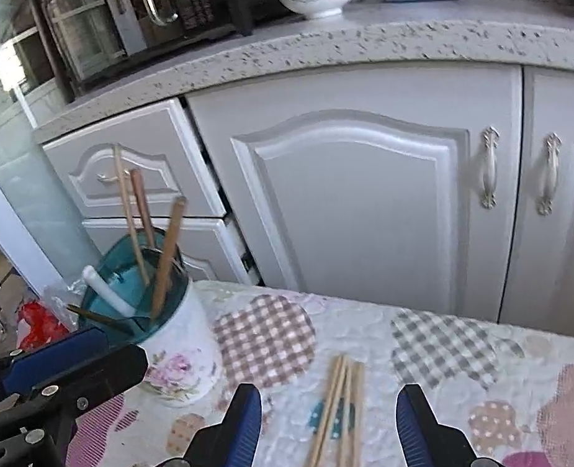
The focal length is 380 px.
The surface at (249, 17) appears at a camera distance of 20.0 inches.
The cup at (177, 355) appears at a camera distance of 12.1 inches.
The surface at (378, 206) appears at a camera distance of 20.2 inches.
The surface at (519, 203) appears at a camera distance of 16.0 inches.
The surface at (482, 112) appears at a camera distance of 14.2 inches.
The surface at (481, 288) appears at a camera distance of 20.4 inches.
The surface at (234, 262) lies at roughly 27.2 inches from the camera.
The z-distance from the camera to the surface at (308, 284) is 27.2 inches.
